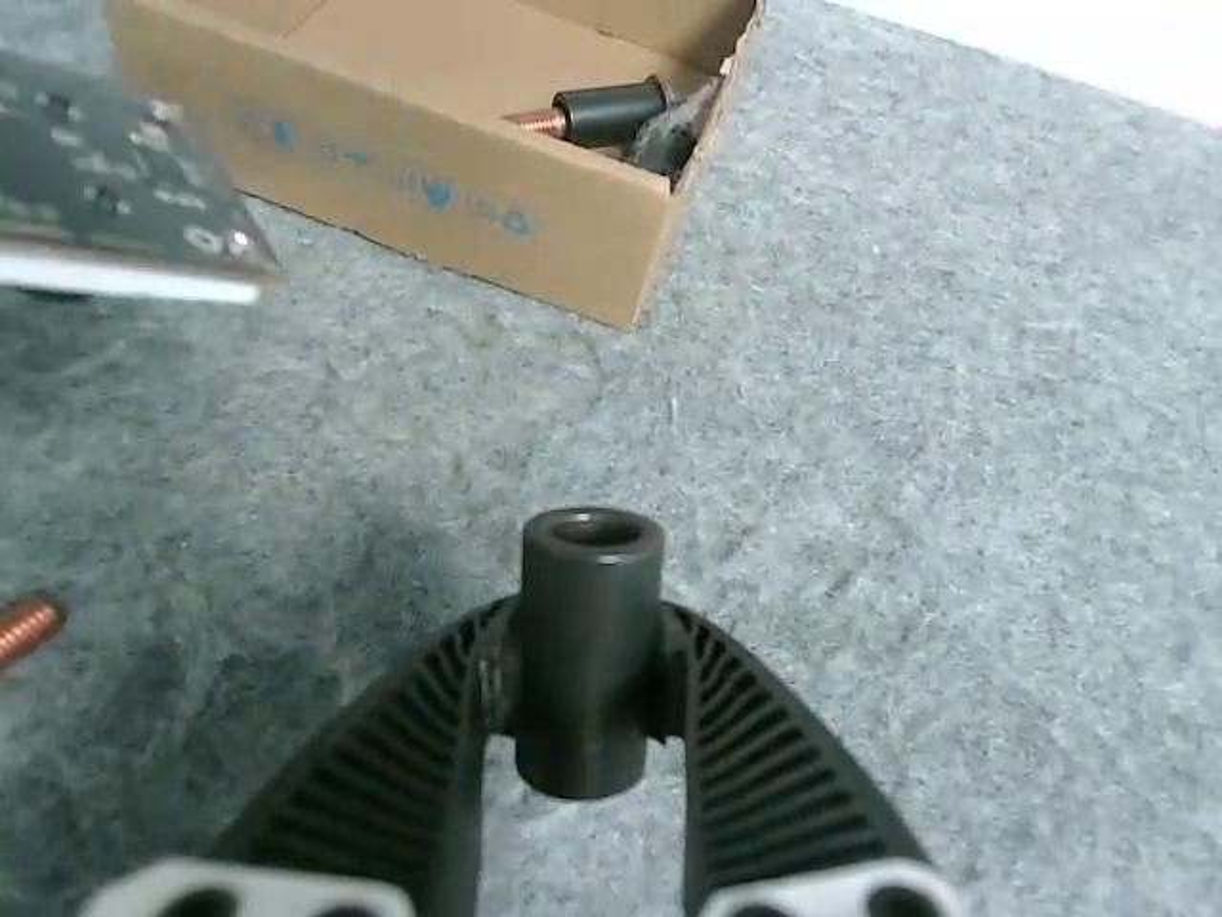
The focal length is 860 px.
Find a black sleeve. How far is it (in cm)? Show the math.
Location: (589, 575)
Edges: (581, 799), (592, 507)
Apparent size = √((592 - 581)² + (799 - 507)²) = 292 px
True size ≈ 4.0 cm
Depth = focal length × true size / apparent size = 860 × 4.0 / 292 = 11.8 cm
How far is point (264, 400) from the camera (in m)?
0.21
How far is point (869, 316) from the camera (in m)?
0.27
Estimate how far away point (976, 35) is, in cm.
39.0
